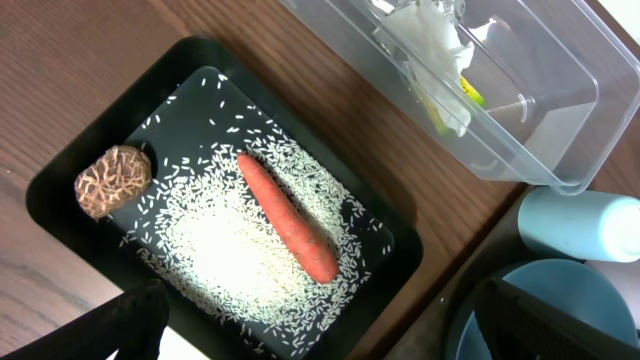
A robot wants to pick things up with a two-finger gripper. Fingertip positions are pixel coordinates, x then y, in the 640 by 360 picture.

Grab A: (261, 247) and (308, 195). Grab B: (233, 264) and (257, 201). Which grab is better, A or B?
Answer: A

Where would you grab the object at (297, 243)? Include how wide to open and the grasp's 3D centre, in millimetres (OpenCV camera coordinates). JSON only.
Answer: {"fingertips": [[262, 234], [305, 202]], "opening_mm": 48, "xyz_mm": [-35, 34, 295]}

